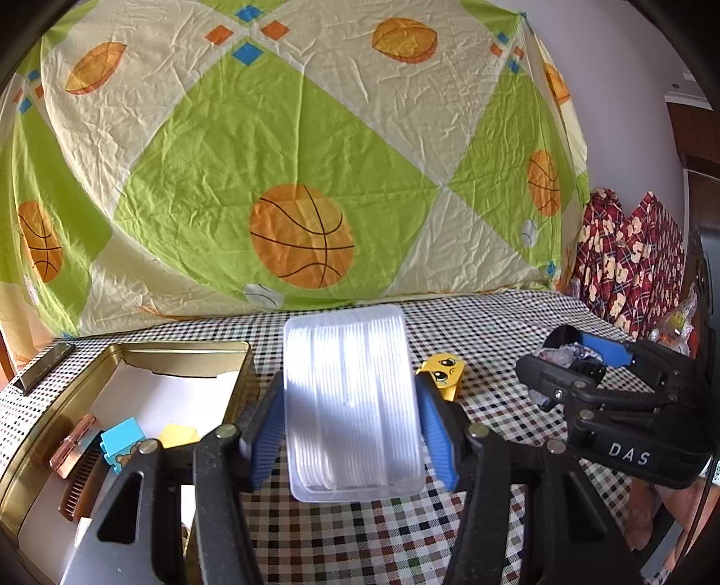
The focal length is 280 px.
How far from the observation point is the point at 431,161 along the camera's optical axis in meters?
0.40

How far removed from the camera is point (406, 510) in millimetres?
144

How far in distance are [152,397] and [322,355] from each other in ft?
0.79

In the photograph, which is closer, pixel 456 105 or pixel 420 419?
pixel 420 419

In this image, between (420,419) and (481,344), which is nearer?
(420,419)

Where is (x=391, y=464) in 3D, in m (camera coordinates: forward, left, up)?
(0.091, -0.015, -0.059)

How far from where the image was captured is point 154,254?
34.1 centimetres

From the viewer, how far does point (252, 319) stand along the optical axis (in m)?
0.43

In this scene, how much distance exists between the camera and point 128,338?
35.5 cm

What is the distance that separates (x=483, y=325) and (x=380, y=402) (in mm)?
362

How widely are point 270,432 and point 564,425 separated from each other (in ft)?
0.88

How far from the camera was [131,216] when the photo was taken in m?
0.30

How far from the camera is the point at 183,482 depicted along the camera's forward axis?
0.06 meters

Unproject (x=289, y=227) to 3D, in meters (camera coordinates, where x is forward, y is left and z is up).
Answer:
(0.377, 0.090, 0.114)

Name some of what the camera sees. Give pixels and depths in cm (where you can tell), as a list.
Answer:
- blue block (122,443)
- clear plastic box (351,405)
- gold tin box (135,356): 25.0 cm
- yellow face toy (443,369): 25.0 cm
- yellow block (178,435): 16.1 cm
- checked table (450,324): 40.8 cm

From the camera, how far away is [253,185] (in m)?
0.34

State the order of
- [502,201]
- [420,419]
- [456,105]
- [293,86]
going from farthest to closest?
[502,201] > [456,105] > [293,86] > [420,419]

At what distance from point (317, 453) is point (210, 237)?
0.35m
